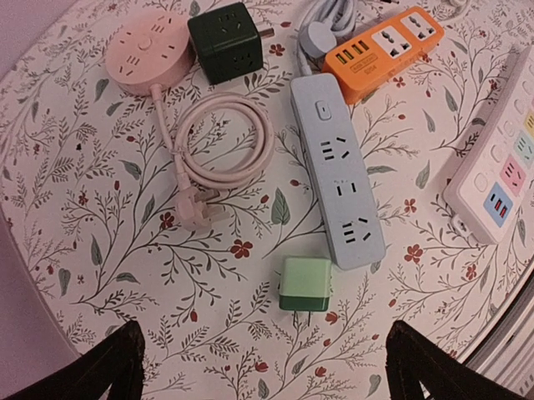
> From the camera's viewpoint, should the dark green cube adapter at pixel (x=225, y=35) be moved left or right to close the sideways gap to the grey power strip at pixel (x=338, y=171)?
right
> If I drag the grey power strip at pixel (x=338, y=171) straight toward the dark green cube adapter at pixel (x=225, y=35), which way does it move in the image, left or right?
left
